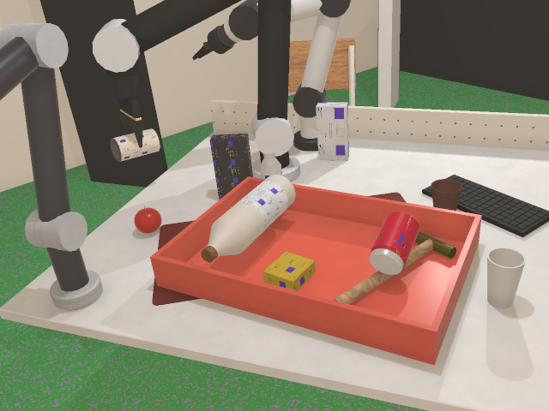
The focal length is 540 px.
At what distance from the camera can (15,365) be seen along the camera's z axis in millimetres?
2044

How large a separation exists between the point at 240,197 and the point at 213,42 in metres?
0.513

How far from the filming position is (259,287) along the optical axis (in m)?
1.029

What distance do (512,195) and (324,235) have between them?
519 mm

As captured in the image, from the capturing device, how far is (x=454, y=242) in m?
1.216

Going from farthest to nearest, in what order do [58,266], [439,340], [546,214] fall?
1. [546,214]
2. [58,266]
3. [439,340]

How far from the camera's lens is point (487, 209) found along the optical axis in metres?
1.309

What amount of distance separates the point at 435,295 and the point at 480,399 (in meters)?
0.253

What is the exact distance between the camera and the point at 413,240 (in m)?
1.090

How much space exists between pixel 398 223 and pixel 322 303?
0.248m

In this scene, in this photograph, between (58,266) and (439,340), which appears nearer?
(439,340)

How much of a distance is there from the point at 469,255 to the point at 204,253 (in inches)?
21.29

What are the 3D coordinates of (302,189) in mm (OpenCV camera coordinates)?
(70, -40, 1365)

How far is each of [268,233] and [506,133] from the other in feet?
2.721

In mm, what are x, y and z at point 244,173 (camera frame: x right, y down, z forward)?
(-79, -86, 1455)

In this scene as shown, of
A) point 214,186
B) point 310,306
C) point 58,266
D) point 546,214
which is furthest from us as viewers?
point 214,186

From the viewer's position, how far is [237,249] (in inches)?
44.91

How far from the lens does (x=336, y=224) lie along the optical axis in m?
1.330

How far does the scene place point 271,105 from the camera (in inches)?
58.11

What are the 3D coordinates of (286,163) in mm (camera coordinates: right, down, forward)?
(34, -123, 1574)

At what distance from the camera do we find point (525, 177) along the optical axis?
4.815 feet

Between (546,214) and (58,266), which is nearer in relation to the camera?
(58,266)
